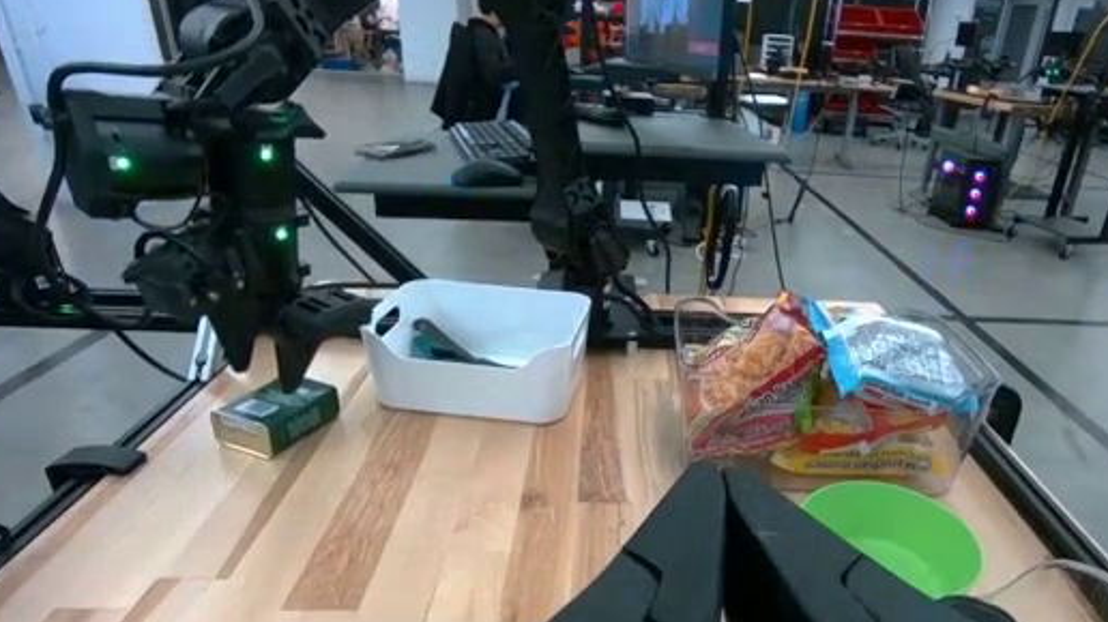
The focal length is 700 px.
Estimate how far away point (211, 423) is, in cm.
57.1
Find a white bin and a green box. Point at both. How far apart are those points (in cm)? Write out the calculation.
White bin: at (512, 322), depth ≈ 72.4 cm
Green box: at (267, 419), depth ≈ 56.1 cm
Offset across the image ≈ 18.8 cm
Depth offset = 72.4 - 56.1 = 16.3 cm
Total distance = √(offset across the image² + depth offset²) = √(18.8² + 16.3²) = 24.9 cm
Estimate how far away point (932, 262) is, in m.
4.112
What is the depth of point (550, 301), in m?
0.712
